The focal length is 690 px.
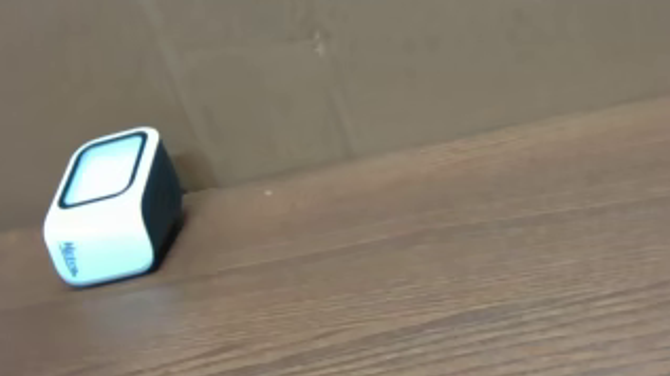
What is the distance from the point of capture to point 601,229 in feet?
1.413

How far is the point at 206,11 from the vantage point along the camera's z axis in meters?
0.619

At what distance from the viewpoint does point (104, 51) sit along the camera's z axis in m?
0.661

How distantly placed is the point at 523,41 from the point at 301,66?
0.198 metres

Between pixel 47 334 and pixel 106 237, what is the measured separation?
8.5 centimetres

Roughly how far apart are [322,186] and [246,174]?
0.107m

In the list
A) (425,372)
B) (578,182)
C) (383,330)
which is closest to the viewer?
(425,372)

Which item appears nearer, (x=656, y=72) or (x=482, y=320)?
(x=482, y=320)

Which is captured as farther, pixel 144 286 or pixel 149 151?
pixel 149 151

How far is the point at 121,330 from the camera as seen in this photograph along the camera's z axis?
51.0 cm

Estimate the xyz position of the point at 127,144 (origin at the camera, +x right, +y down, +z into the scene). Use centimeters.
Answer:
(-18.3, -3.9, 62.5)

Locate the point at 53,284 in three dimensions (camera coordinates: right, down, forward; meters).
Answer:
(-0.245, 0.084, 0.619)

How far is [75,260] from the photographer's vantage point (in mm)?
577

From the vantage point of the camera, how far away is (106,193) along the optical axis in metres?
0.582

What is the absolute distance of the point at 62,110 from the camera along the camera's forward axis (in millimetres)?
706

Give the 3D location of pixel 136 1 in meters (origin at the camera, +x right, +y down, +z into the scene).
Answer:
(-0.178, -0.169, 0.629)

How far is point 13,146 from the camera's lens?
0.741 m

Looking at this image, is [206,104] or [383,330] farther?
[206,104]

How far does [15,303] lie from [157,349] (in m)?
0.208

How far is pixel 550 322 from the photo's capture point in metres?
0.371

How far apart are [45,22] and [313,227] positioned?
331mm

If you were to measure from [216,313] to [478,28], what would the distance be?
0.315 meters

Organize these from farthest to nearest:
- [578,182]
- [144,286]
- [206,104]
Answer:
[206,104] > [144,286] > [578,182]
